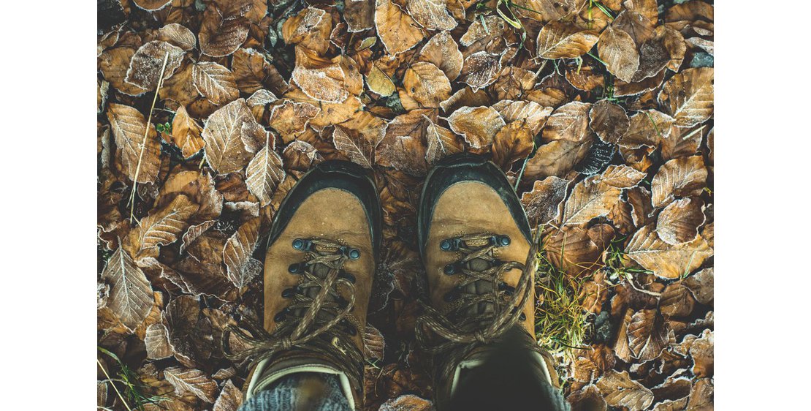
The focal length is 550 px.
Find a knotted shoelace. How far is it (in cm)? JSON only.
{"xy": [312, 316], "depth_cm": 46.7}
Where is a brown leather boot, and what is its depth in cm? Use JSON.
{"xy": [318, 280], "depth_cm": 51.6}
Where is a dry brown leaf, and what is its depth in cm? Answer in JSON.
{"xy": [666, 254], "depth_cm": 54.5}
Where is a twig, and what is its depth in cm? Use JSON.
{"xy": [145, 140], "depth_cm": 52.8}
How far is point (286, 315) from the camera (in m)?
0.51
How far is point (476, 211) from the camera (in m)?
0.53
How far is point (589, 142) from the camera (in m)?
0.54
